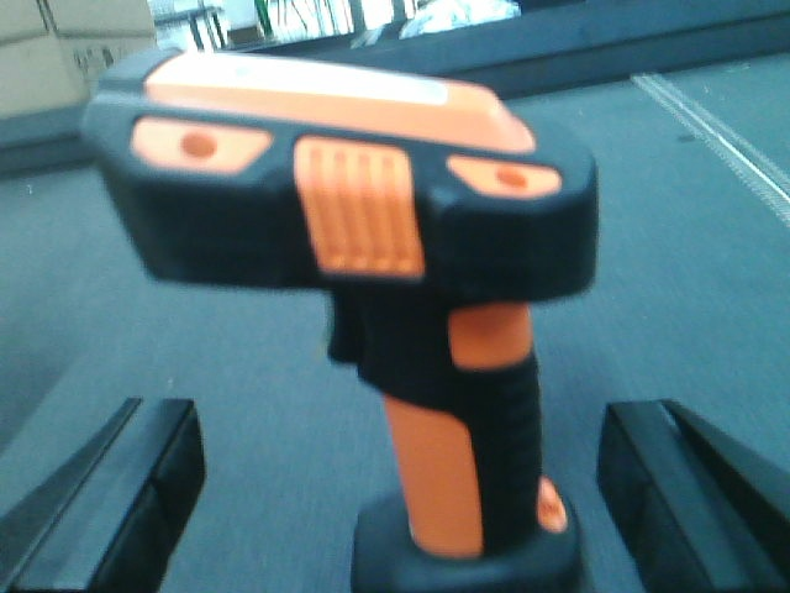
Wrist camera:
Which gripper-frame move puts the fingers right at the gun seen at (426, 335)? The fingertips will meet the gun seen at (426, 335) after a gripper-frame move of 0.7 centimetres to the right, 0.7 centimetres up and 2.7 centimetres forward.
